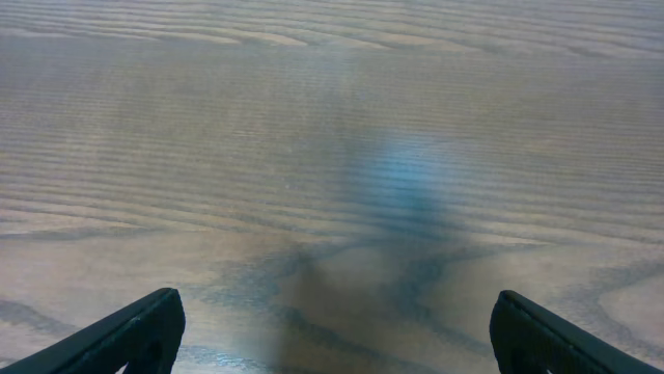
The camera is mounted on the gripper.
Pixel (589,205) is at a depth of 23cm.
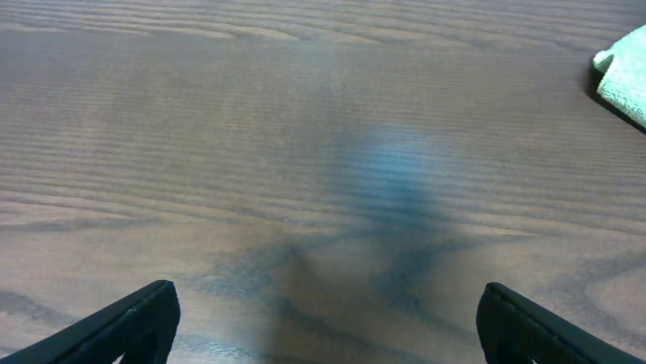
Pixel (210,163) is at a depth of 24cm.
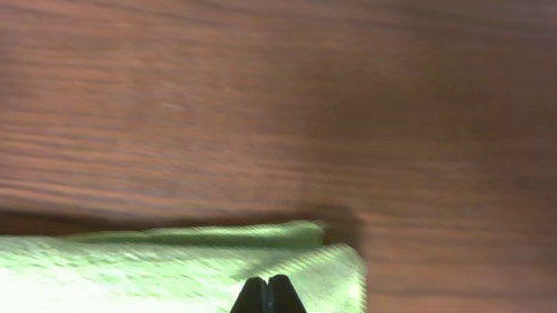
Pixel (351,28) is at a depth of 22cm.
